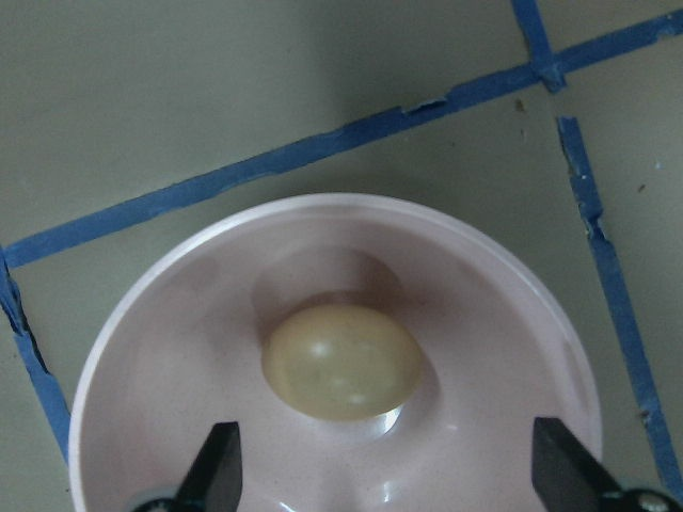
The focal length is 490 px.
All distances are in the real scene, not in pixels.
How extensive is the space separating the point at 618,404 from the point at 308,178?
16.6 cm

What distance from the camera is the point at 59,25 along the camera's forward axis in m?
0.19

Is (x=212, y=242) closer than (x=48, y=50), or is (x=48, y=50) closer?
(x=212, y=242)

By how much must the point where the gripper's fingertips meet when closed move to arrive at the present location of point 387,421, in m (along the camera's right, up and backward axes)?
(0.006, -0.011, -0.045)

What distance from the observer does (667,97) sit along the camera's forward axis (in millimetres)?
204

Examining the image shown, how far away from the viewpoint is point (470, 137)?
20.1 cm

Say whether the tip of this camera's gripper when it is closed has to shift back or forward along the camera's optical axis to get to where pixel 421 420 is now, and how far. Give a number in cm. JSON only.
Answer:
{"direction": "forward", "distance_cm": 4.4}

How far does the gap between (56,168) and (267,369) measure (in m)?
0.12

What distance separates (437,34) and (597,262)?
0.12 metres

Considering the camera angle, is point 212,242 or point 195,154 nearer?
point 212,242

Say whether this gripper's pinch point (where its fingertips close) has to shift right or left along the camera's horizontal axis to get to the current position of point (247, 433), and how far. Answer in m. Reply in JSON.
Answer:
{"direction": "left", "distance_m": 0.052}

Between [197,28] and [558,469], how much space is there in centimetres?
19.5

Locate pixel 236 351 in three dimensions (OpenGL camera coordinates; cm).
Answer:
(-4.4, -3.9, -19.8)

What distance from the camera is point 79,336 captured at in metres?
0.20

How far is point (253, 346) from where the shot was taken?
19.9 centimetres

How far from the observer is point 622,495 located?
0.347 feet

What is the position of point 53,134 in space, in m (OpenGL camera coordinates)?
(-0.115, 0.047, -0.193)

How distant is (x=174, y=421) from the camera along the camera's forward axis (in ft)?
0.61

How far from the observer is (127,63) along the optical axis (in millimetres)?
192

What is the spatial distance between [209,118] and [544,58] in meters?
0.14

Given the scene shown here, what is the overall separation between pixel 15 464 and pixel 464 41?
25.3 centimetres

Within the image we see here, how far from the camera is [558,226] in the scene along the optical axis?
207 millimetres

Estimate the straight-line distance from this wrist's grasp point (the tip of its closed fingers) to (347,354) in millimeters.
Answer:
30

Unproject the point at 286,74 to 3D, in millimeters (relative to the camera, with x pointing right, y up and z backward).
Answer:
(-24, 72, -196)
